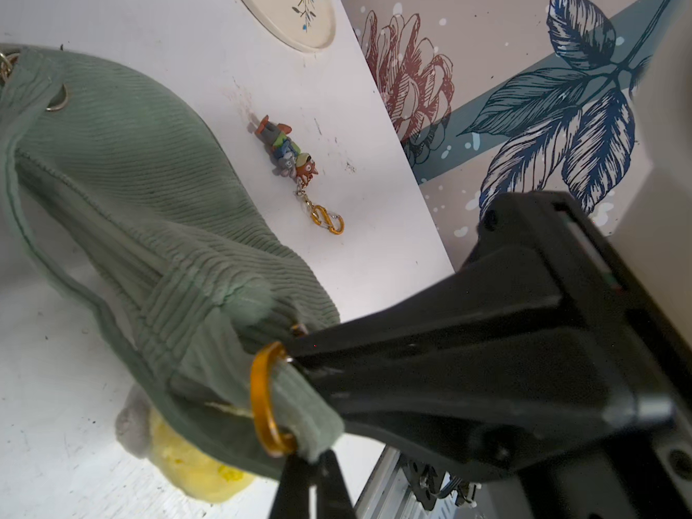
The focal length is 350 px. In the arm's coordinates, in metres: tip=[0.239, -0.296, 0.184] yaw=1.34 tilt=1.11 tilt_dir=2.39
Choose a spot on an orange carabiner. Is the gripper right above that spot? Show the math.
Orange carabiner: at (265, 399)
Where the gripper would land: (108, 445)
Error right in the image ≈ -0.022 m (measured parallel to the ground, though from here the point appears right of the landing spot)
Error up in the image ≈ 0.013 m
Image right, in the arm's axes = (cos(yaw), sin(yaw)) = (cos(1.34), sin(1.34)) = (0.229, 0.973)
Image up, in the arm's axes = (-sin(yaw), cos(yaw)) = (-0.973, 0.229)
Move = error right · image right + error up · image up = -0.022 · (0.229, 0.973) + 0.013 · (-0.973, 0.229) = (-0.018, -0.018) m
New position = tip + move = (0.239, -0.296) + (-0.018, -0.018) = (0.221, -0.314) m
Length of the move = √((-0.018)² + (-0.018)²) = 0.025 m
Lined up (within 0.02 m)? 0.025 ≥ 0.02, so no
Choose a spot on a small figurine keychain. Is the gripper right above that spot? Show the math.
Small figurine keychain: at (288, 154)
Where the gripper would land: (108, 445)
Error right in the image ≈ 0.111 m
Error up in the image ≈ 0.257 m
Image right, in the arm's axes = (cos(yaw), sin(yaw)) = (cos(1.34), sin(1.34)) = (0.229, 0.973)
Image up, in the arm's axes = (-sin(yaw), cos(yaw)) = (-0.973, 0.229)
Move = error right · image right + error up · image up = 0.111 · (0.229, 0.973) + 0.257 · (-0.973, 0.229) = (-0.225, 0.167) m
New position = tip + move = (0.239, -0.296) + (-0.225, 0.167) = (0.014, -0.129) m
Length of the move = √((-0.225)² + 0.167²) = 0.280 m
Lined up (within 0.02 m)? 0.280 ≥ 0.02, so no
